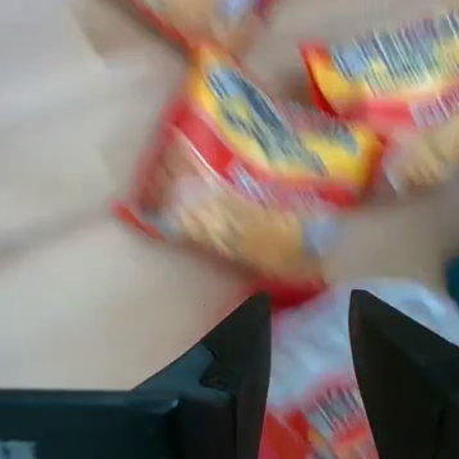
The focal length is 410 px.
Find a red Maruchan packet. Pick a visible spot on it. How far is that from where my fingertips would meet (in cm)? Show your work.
Where the fingertips would meet: at (308, 305), depth ≈ 11.0 cm
Red Maruchan packet: at (259, 166), depth ≈ 22.7 cm
Forward = object depth − fingertip depth = 22.7 − 11.0 = 11.7 cm
Right of the fingertips ≈ -1.6 cm
Down from the fingertips ≈ -5.6 cm
Distance = √(forward² + right² + down²) = √(11.7² + (-1.6)² + (-5.6)²) = 13.1 cm
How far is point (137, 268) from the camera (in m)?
0.243
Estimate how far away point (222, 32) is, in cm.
25.6
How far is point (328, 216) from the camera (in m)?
0.240
